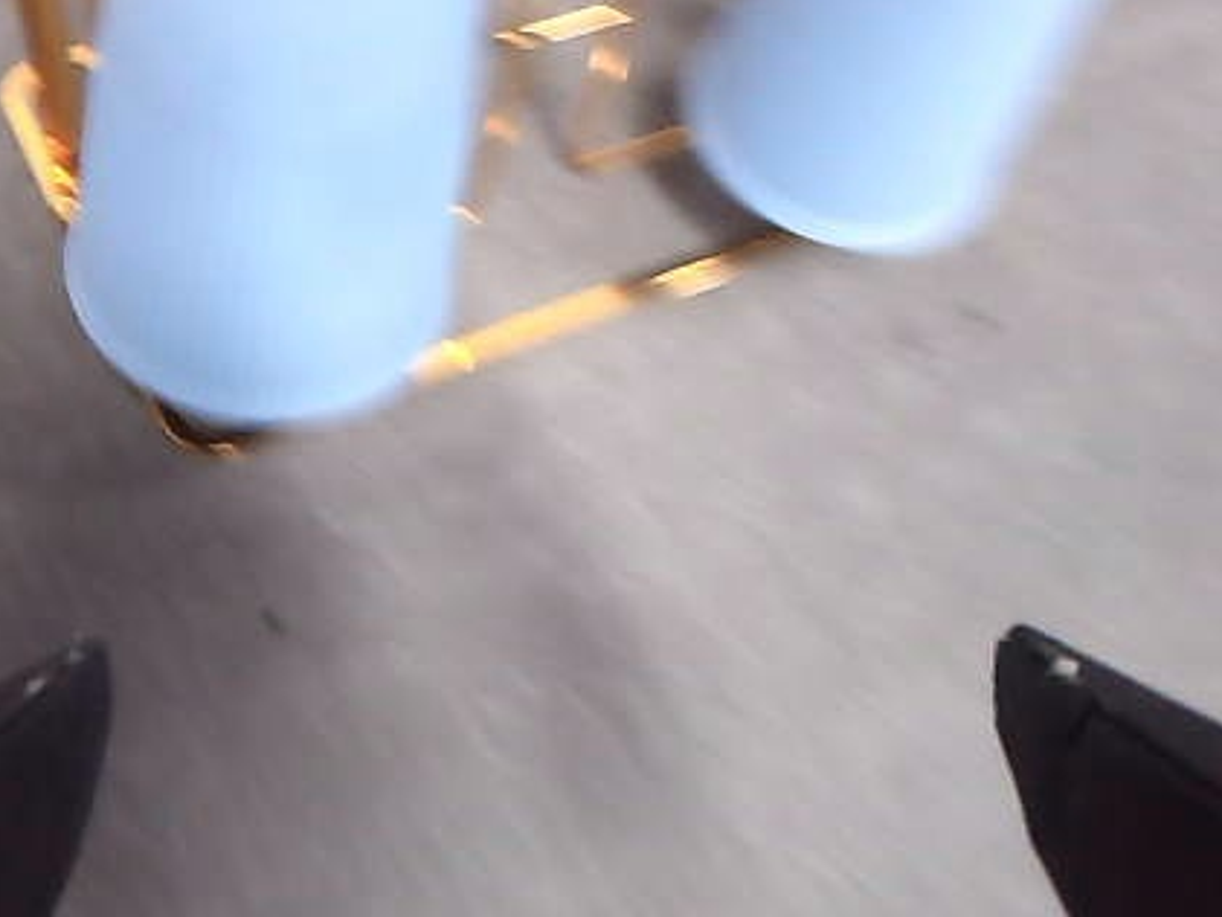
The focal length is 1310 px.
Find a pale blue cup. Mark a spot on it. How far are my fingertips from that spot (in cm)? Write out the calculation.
Where the fingertips would meet: at (555, 677), depth ≈ 13.3 cm
Pale blue cup: at (291, 33), depth ≈ 20.8 cm
Ahead = object depth - fingertip depth = 20.8 - 13.3 = 7.5 cm
Right of the fingertips ≈ -4.2 cm
Down from the fingertips ≈ -8.7 cm
Straight-line distance = √(ahead² + right² + down²) = √(7.5² + (-4.2)² + (-8.7)²) = 12.2 cm
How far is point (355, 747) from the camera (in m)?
0.295
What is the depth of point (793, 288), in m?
0.381
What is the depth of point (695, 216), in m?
0.388
